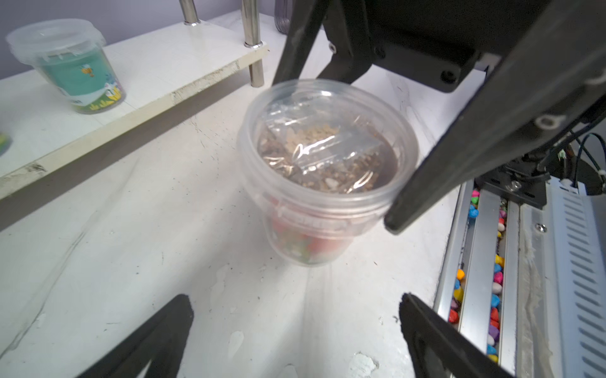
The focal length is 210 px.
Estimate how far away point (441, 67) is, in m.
0.10
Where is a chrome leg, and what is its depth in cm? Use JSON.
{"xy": [253, 42], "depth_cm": 34.5}
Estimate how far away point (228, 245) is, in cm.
21.6
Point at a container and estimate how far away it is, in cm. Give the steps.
Position in the image: (60, 46)
Edge pixels: (51, 83), (98, 30)
Span in the image = √((98 − 51)² + (83 − 30)²) = 71 px
True span ≈ 6.5 cm
Distance from the camera = focal length × true span ÷ span in the image = 210 × 6.5 ÷ 71 = 19.2 cm
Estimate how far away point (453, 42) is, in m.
0.10
